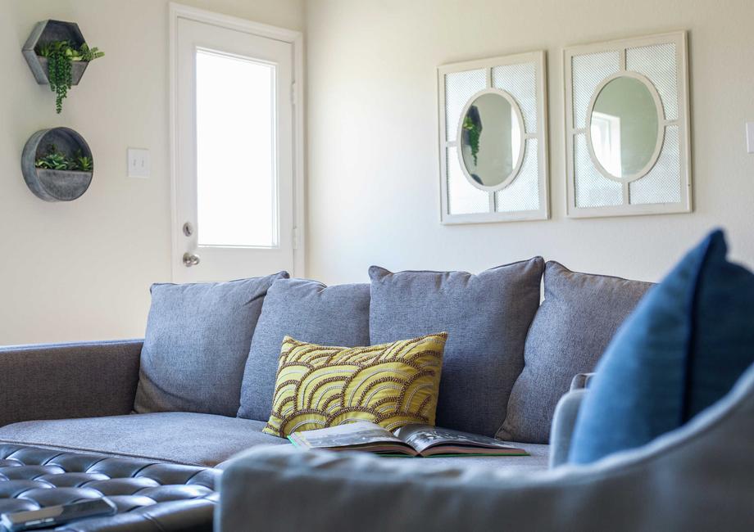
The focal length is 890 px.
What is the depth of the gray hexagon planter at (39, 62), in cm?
369.7
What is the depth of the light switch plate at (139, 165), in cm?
412.9
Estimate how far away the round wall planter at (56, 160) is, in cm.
368.9
